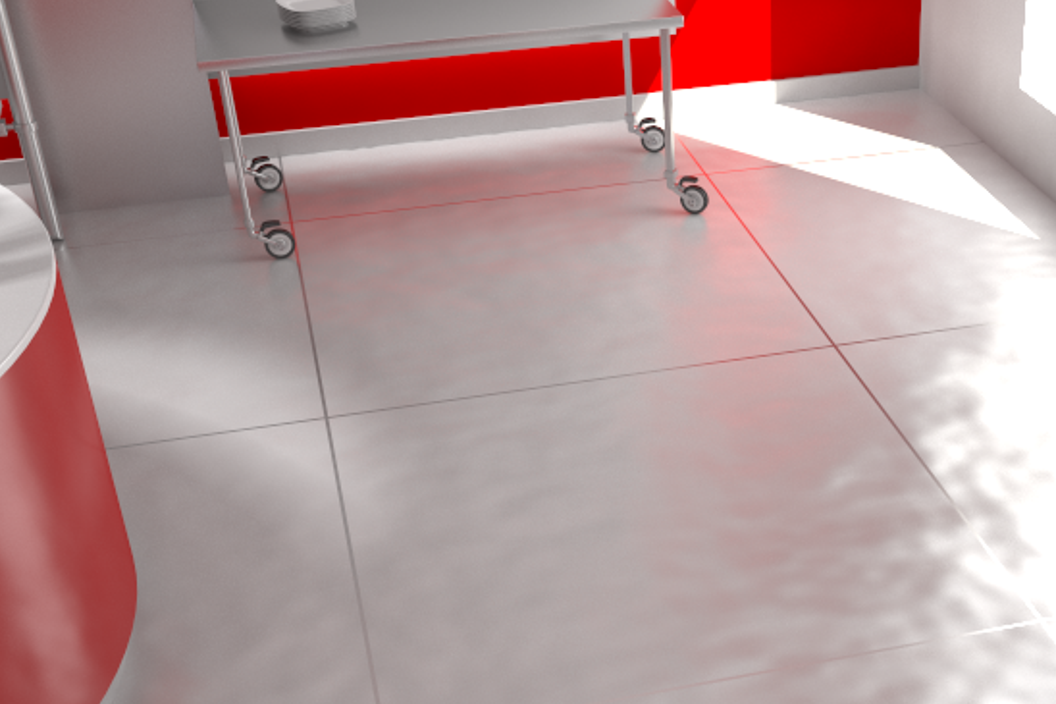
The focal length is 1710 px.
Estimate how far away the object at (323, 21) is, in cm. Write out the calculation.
Opposite edges: (281, 24), (355, 20)
True size ≈ 24.1 cm
Size in pixels = √((355 - 281)² + (24 - 20)²) = 74 px
Distance from the camera = focal length × true size / size in pixels = 1710 × 24.1 / 74 = 556.9 cm
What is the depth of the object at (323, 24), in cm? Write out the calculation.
Opposite edges: (282, 29), (353, 14)
True size ≈ 23.5 cm
Size in pixels = √((353 - 282)² + (29 - 14)²) = 73 px
Distance from the camera = focal length × true size / size in pixels = 1710 × 23.5 / 73 = 550.5 cm
